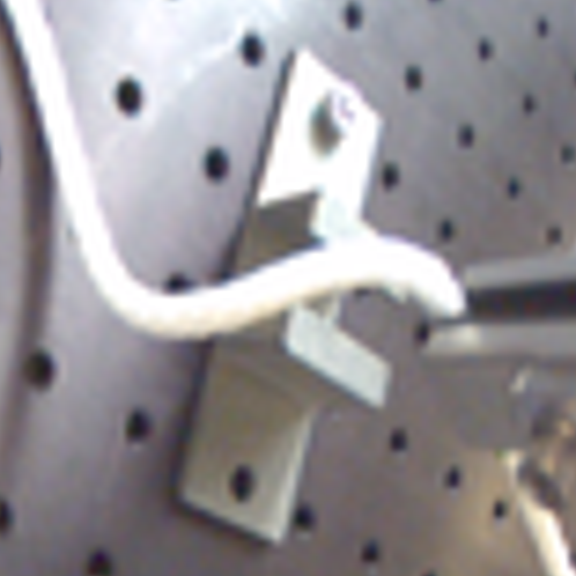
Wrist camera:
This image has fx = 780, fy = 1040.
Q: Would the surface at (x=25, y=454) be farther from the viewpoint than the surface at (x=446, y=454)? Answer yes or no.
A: No
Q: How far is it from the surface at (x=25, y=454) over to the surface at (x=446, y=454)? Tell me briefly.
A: About 12.5 centimeters, straight-line.
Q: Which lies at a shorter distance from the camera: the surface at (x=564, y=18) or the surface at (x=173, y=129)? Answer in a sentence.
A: That's the surface at (x=173, y=129).
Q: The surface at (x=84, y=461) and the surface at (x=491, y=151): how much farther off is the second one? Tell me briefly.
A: Just about 8.0 centimeters.
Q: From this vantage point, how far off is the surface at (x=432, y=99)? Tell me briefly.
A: Looks like 22.5 centimeters.
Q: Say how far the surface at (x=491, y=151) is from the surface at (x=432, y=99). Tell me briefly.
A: Around 2.8 centimeters, point to point.
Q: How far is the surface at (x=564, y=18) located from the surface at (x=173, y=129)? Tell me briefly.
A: Around 16.6 centimeters, point to point.
